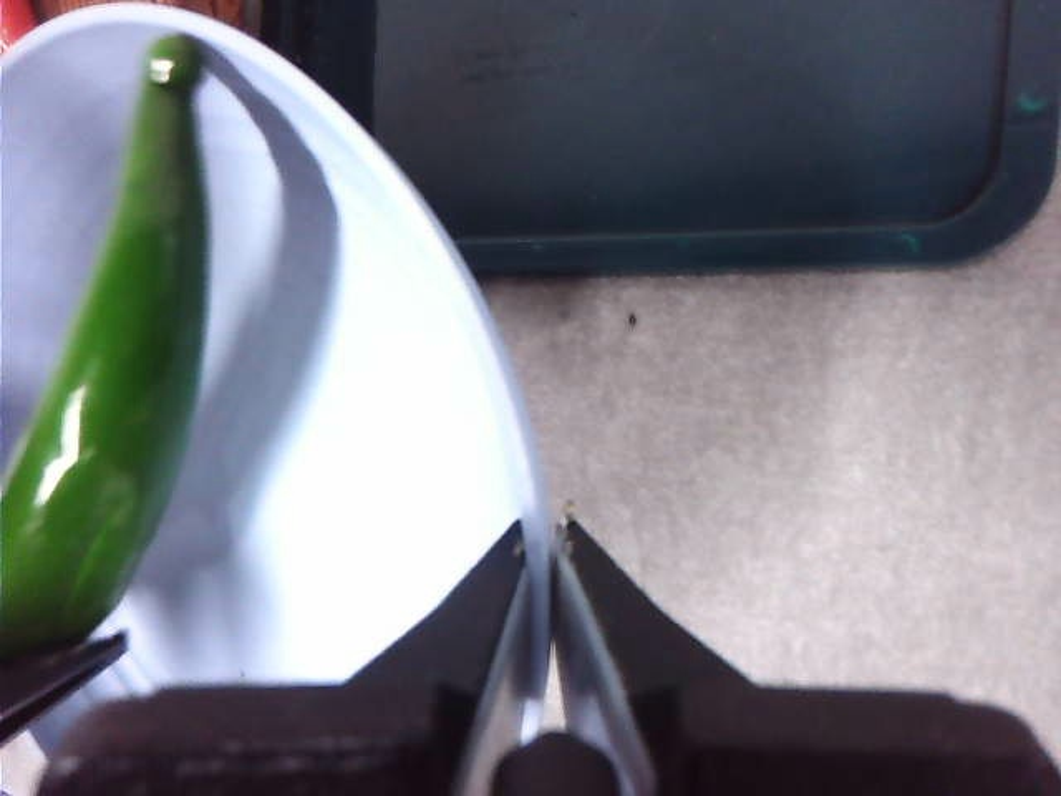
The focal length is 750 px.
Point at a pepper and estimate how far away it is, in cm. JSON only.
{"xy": [101, 448], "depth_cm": 13.9}
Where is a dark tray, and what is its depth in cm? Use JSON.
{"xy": [591, 136], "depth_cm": 24.0}
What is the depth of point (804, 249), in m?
0.21
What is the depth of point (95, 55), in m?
0.14
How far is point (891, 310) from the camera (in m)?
0.20
